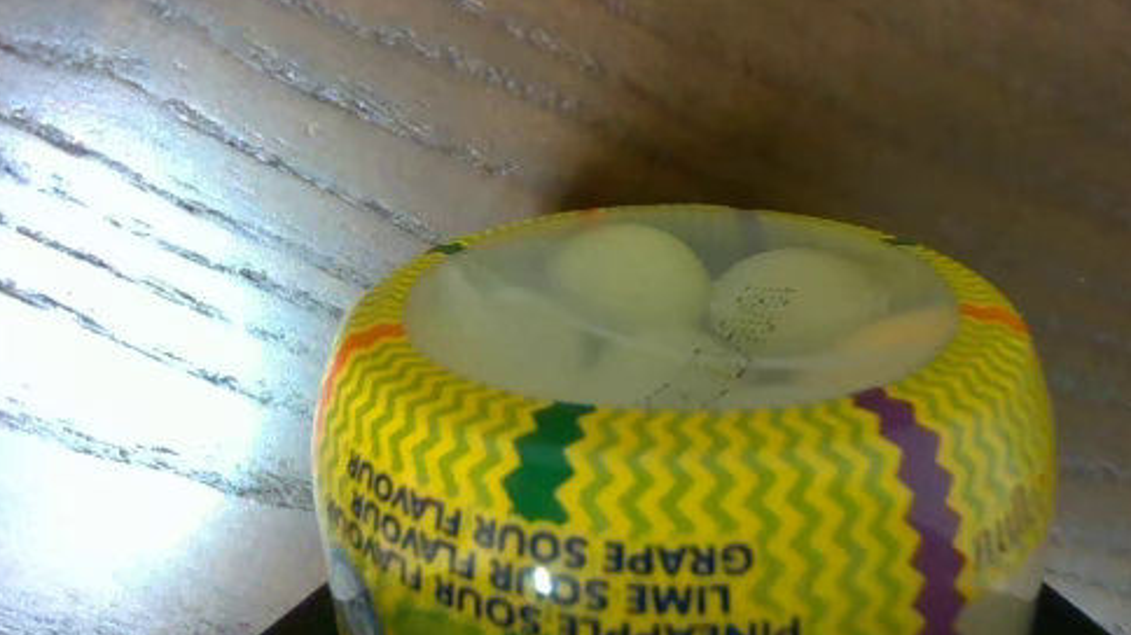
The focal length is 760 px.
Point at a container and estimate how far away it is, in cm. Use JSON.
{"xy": [685, 470], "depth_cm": 4.8}
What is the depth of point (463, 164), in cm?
8.5
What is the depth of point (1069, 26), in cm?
8.4
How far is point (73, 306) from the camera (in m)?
0.088
